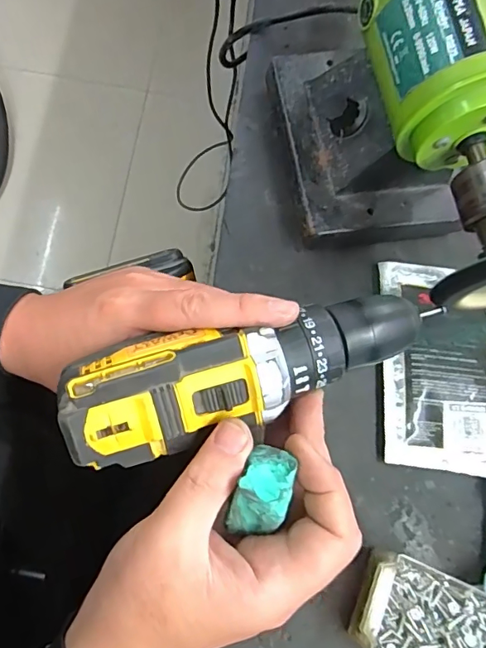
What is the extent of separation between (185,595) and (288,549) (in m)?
0.052

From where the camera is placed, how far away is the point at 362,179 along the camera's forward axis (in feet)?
1.139

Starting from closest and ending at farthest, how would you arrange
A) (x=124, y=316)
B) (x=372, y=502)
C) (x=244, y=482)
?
1. (x=244, y=482)
2. (x=124, y=316)
3. (x=372, y=502)

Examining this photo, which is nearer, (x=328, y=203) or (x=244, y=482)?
(x=244, y=482)

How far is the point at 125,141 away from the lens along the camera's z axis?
4.287 ft

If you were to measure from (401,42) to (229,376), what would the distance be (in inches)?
8.44

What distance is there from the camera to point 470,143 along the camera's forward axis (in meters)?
0.295

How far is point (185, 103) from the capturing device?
1295mm

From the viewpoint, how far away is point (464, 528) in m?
0.325

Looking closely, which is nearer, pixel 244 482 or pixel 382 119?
pixel 244 482

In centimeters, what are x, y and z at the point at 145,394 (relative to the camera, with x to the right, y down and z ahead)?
(-5.0, 3.5, 22.2)

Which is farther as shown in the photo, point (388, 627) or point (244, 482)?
point (388, 627)

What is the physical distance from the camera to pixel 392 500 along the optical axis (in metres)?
0.320

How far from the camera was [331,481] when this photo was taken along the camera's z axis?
0.226 meters

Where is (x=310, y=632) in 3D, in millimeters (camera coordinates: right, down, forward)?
(35, 184, 285)

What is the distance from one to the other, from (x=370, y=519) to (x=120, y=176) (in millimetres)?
1211

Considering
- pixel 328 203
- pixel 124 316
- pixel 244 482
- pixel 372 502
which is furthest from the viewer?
pixel 328 203

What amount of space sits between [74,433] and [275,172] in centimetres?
25.7

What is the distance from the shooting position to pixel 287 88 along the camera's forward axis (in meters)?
0.374

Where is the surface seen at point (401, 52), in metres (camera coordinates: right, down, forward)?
(0.082, -0.151, 0.296)

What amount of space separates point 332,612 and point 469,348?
19.3 cm

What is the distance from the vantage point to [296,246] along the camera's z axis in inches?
14.34

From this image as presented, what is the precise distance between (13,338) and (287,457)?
0.184 metres
